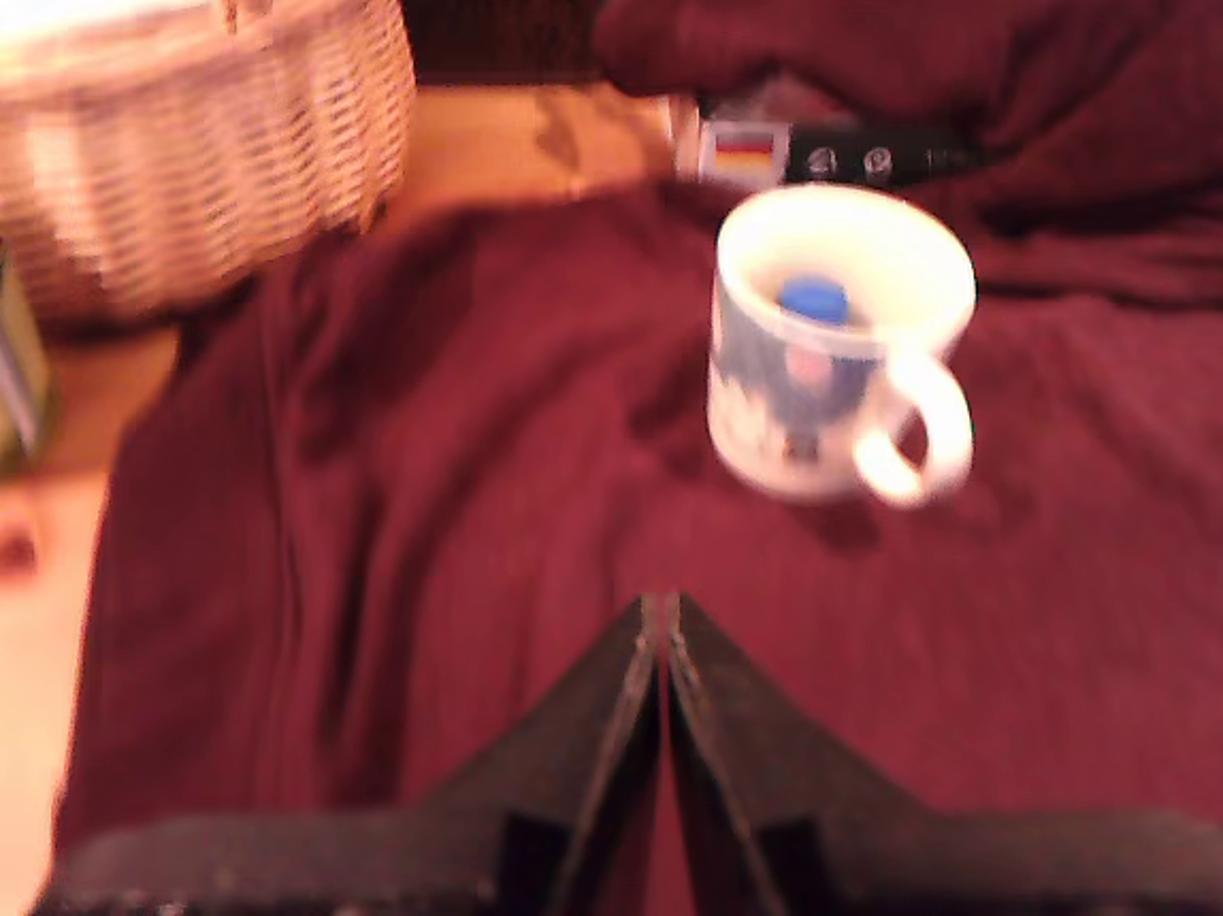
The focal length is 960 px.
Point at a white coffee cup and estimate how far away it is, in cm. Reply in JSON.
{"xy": [838, 393], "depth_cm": 30.3}
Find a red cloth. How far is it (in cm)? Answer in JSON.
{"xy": [412, 473], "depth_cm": 32.9}
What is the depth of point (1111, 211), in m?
0.437
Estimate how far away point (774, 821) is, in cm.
6.9
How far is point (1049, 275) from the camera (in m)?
0.428
